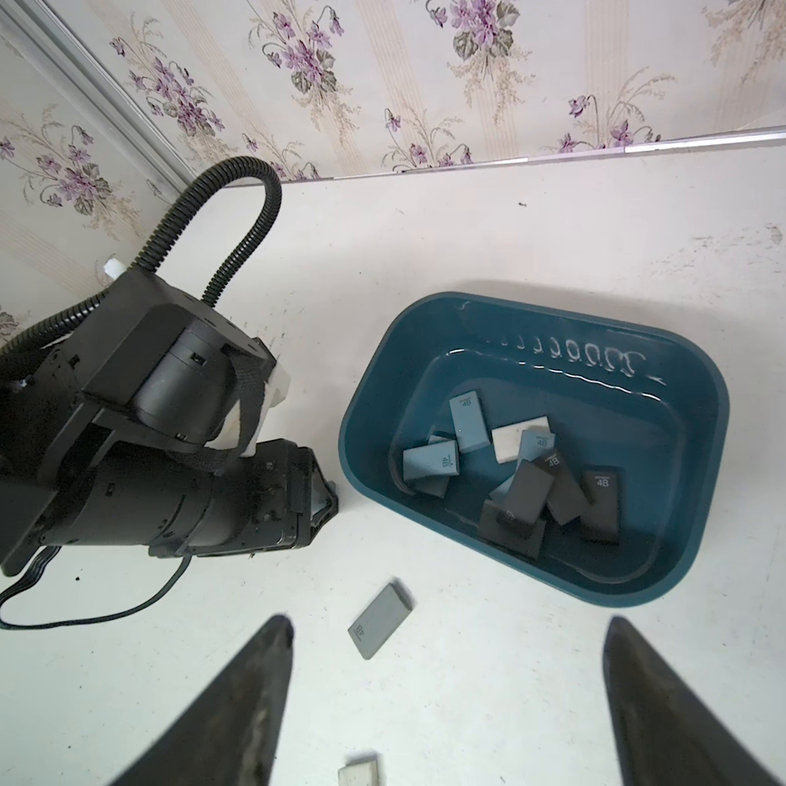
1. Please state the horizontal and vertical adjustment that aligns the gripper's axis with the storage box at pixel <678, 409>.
Shift 0.169 metres right and 0.064 metres down.
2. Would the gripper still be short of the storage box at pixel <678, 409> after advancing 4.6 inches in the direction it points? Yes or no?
Yes.
